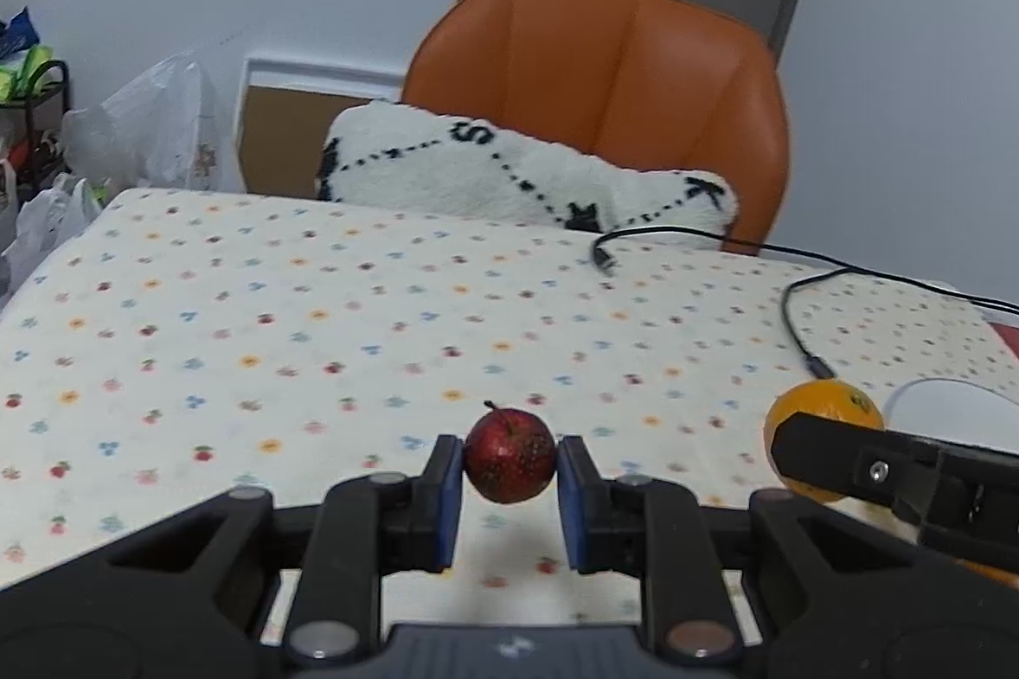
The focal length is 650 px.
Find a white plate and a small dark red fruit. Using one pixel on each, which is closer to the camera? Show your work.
White plate: at (941, 409), depth ≈ 28.7 cm
Small dark red fruit: at (509, 452), depth ≈ 14.9 cm
Depths: 14.9 < 28.7
Answer: small dark red fruit
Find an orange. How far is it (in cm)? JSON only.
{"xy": [845, 398], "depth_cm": 16.6}
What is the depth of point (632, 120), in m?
0.781
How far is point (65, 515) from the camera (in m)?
0.167
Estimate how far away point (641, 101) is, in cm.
77.2
